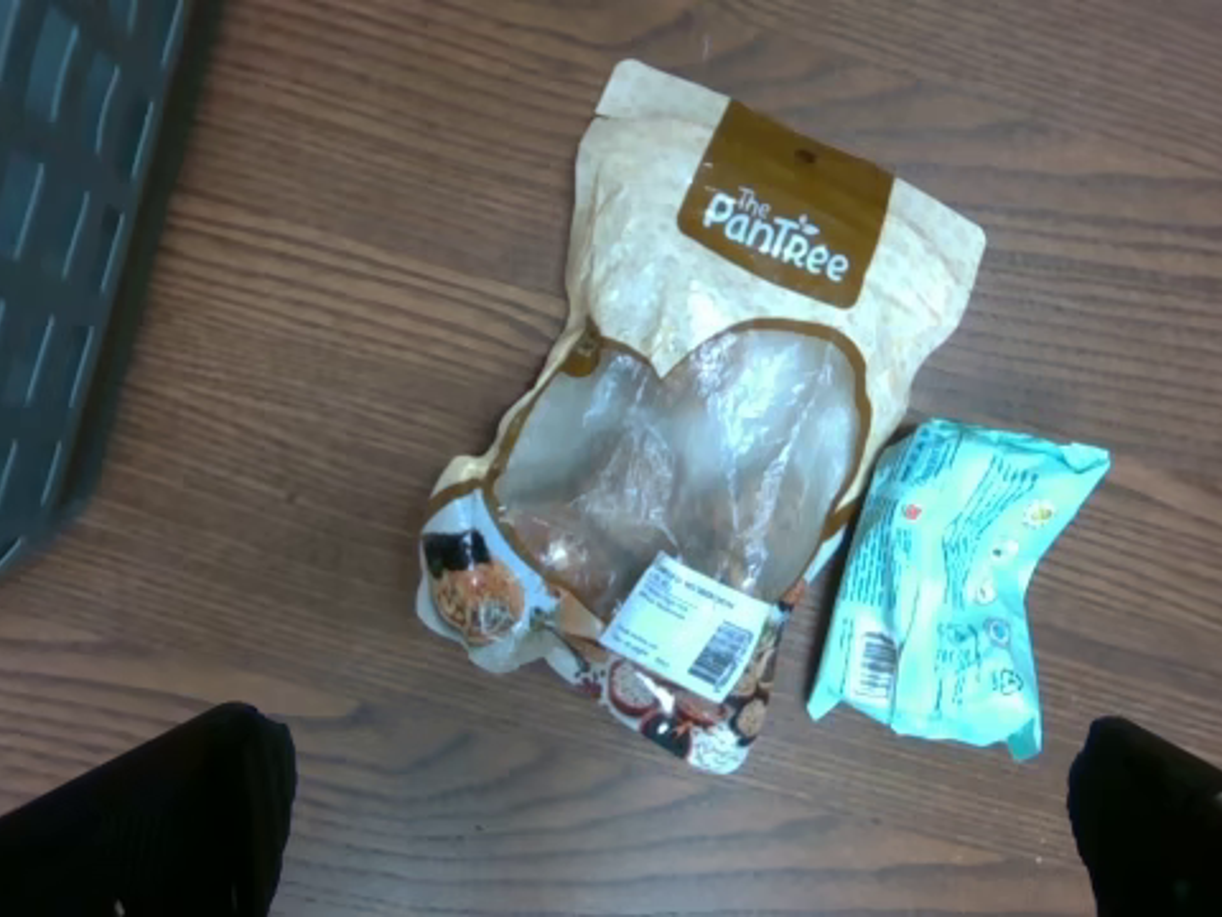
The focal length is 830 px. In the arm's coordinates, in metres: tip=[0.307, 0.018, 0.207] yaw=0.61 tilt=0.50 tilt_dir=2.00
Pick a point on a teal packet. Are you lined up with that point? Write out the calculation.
Teal packet: pixel (981, 492)
Spot straight below the gripper: (620, 581)
Error right in the picture ≈ 0.124 m
Error up in the picture ≈ 0.031 m
Picture right, in the arm's axes = (cos(yaw), sin(yaw)) = (cos(0.61), sin(0.61)) = (0.820, 0.573)
Picture up, in the arm's axes = (-sin(yaw), cos(yaw)) = (-0.573, 0.820)
Move = error right × picture right + error up × picture up = 0.124 × (0.820, 0.573) + 0.031 × (-0.573, 0.820) = (0.084, 0.096) m
Target = tip + move = (0.307, 0.018) + (0.084, 0.096) = (0.391, 0.114) m
Length of the move = √(0.084² + 0.096²) = 0.128 m
Lined up (within 0.02 m)? 0.128 ≥ 0.02, so no
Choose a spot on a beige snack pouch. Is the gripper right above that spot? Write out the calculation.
Beige snack pouch: pixel (630, 538)
Spot straight below the gripper: (620, 581)
Error right in the picture ≈ 0.003 m
Error up in the picture ≈ 0.015 m
Picture right, in the arm's axes = (cos(yaw), sin(yaw)) = (cos(0.61), sin(0.61)) = (0.820, 0.573)
Picture up, in the arm's axes = (-sin(yaw), cos(yaw)) = (-0.573, 0.820)
Move = error right × picture right + error up × picture up = 0.003 × (0.820, 0.573) + 0.015 × (-0.573, 0.820) = (-0.006, 0.014) m
Target = tip + move = (0.307, 0.018) + (-0.006, 0.014) = (0.301, 0.032) m
Length of the move = √((-0.006)² + 0.014²) = 0.015 m
Lined up (within 0.02 m)? 0.015 < 0.02, so yes
